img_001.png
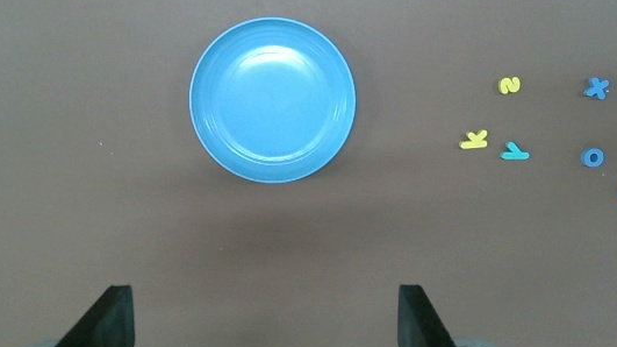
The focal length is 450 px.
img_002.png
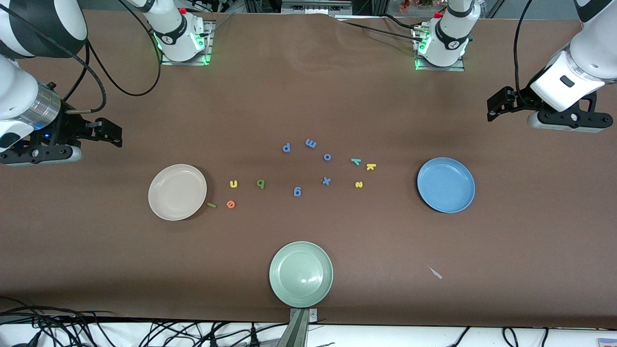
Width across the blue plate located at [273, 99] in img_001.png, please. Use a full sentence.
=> The span of the blue plate located at [273, 99] in img_001.png from edge to edge is 197 millimetres.
